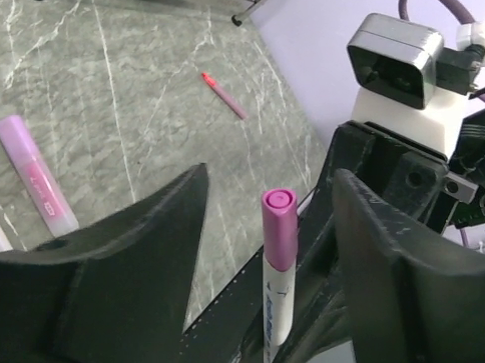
Query: If a sideways scanning beam hits the short lilac-pink pen cap near (280, 201) after the lilac cap near (12, 132), is it travelling toward the left or right?
Result: Right.
Query: Reading the image from left to right, which do you come to first, the lilac cap near (12, 132) or the short lilac-pink pen cap near (280, 201)?
Result: The lilac cap.
